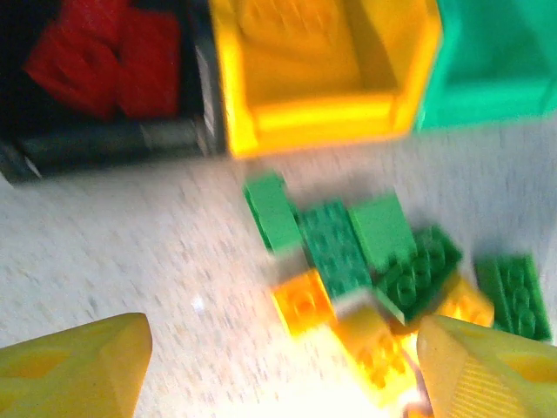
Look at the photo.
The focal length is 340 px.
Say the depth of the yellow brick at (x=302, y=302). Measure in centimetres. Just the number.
20.9
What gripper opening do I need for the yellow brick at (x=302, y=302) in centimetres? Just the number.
3.1
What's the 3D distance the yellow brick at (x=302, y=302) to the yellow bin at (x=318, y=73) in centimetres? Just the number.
16.3
